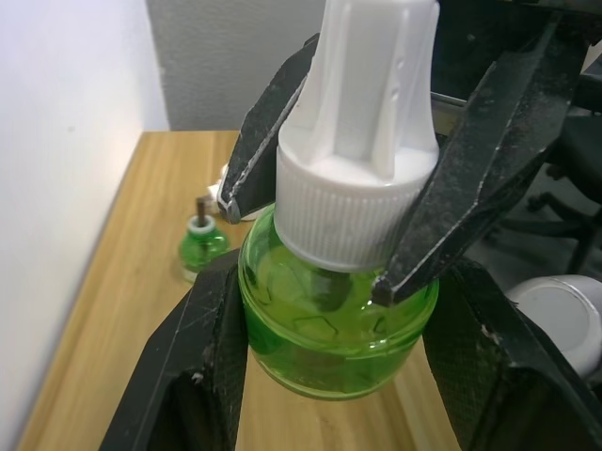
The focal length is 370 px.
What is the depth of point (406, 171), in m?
0.055
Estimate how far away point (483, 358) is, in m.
0.061
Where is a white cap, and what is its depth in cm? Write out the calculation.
Position in the image: (358, 152)
Edge pixels: (279, 132), (435, 137)
Apparent size = sqrt((435 - 279)**2 + (137 - 132)**2) = 156 px
True size ~ 2.4 cm
Depth = focal length * true size / apparent size = 370 * 2.4 / 156 = 5.7 cm
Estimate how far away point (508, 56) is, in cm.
7.6
